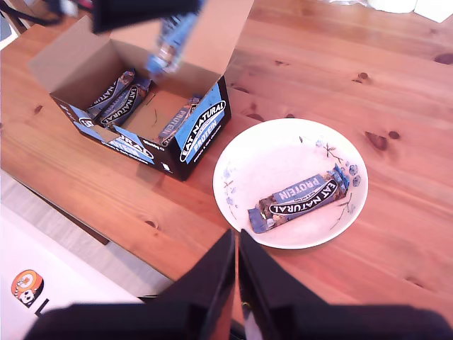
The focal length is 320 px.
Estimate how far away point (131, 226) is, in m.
0.442
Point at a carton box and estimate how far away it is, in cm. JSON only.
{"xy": [82, 63], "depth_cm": 52.4}
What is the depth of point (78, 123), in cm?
51.6
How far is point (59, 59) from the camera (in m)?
0.499
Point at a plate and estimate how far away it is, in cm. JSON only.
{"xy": [277, 154], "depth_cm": 46.2}
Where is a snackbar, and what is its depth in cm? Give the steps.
Pixel: (318, 190)
Edges: (250, 222), (347, 177)
Span in the image = √((347 − 250)² + (222 − 177)²) = 107 px
Real span ≈ 13.4 cm
Depth = focal length × real span ÷ span in the image = 320 × 13.4 ÷ 107 = 40.1 cm
